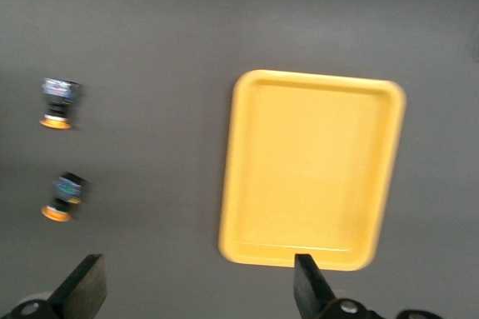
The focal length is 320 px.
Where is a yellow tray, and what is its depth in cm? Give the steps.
Location: (313, 137)
Opposite edges: (228, 163), (389, 179)
Size in the image = √((389 − 228)² + (179 − 163)²) = 162 px
Real size ≈ 27.0 cm
Distance from the camera = focal length × real size ÷ size in the image = 320 × 27.0 ÷ 162 = 53.3 cm
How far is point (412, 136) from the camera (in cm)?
54.2
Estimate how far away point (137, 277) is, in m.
0.607
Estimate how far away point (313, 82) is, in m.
0.497
